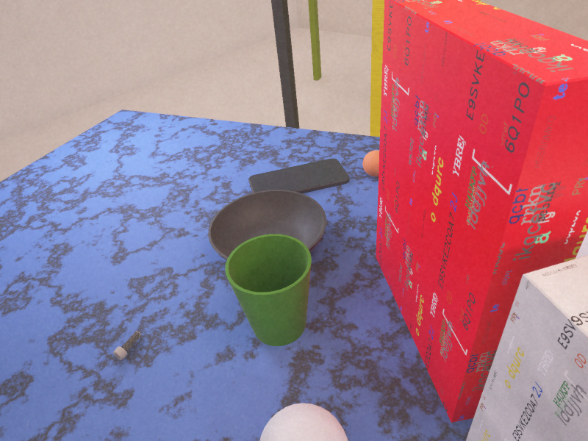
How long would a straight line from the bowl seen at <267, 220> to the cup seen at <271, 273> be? 14.6 cm
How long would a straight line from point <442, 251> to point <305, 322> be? 17.5 cm
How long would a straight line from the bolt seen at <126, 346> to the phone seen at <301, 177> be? 34.6 cm
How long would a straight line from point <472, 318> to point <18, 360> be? 44.2 cm
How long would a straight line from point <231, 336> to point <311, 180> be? 28.8 cm
